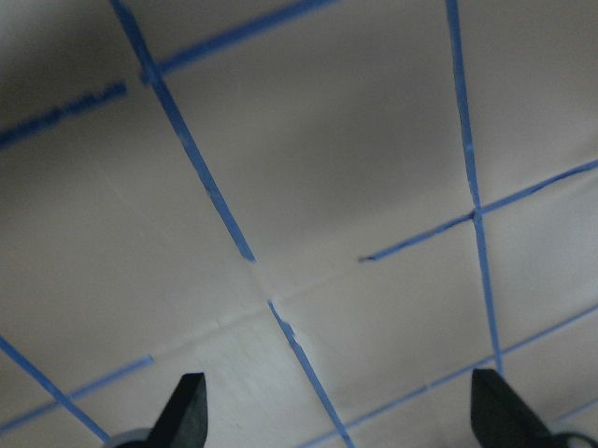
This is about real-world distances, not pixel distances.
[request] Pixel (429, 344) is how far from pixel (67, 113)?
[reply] Looks like 0.388m.
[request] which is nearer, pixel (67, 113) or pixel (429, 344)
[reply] Pixel (67, 113) is closer.
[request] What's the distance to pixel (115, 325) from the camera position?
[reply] It's 0.382m away.
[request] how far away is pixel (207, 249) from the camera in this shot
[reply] Its depth is about 0.377m.
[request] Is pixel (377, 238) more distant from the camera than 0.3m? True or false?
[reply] True.
